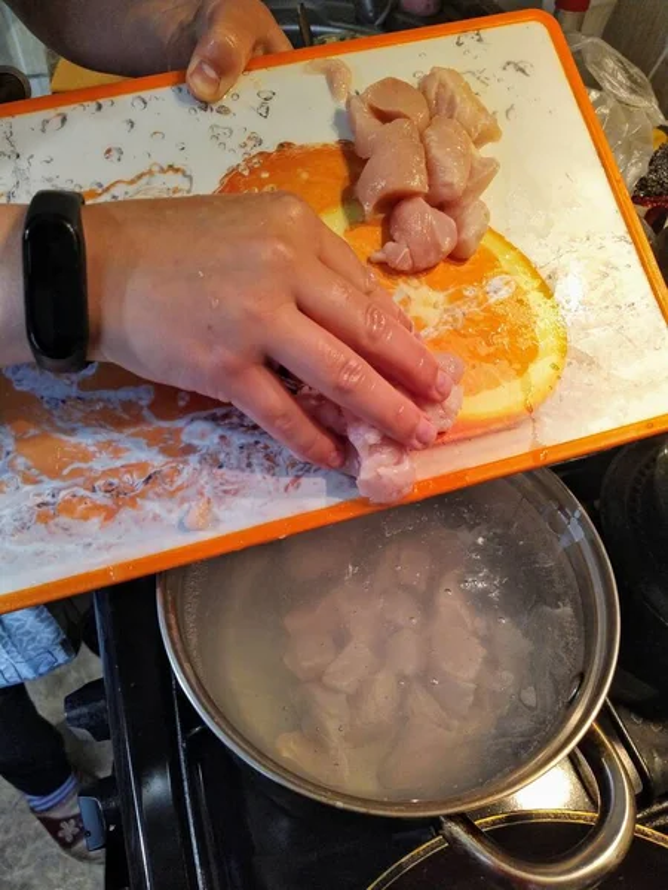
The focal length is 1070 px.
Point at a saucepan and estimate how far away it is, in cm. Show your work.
Location: (417, 662)
Endpoints: (159, 613), (604, 697)
Apparent size = √((604 − 159)² + (697 − 613)²) = 453 px
True size ≈ 18.4 cm
Distance from the camera = focal length × true size ÷ apparent size = 1070 × 18.4 ÷ 453 = 43.5 cm
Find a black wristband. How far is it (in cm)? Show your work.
Location: (55, 281)
Endpoints: (52, 192), (60, 371)
Apparent size = √((60 − 52)² + (371 − 192)²) = 179 px
True size ≈ 6.5 cm
Distance from the camera = focal length × true size ÷ apparent size = 1070 × 6.5 ÷ 179 = 38.9 cm
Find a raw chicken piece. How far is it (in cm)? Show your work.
Location: (392, 169)
Endpoints: (371, 218), (413, 123)
Apparent size = √((413 − 371)² + (218 − 123)²) = 104 px
True size ≈ 4.4 cm
Distance from the camera = focal length × true size ÷ apparent size = 1070 × 4.4 ÷ 104 = 45.3 cm
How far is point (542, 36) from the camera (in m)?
0.507
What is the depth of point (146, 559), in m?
0.408
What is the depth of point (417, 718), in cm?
42.8
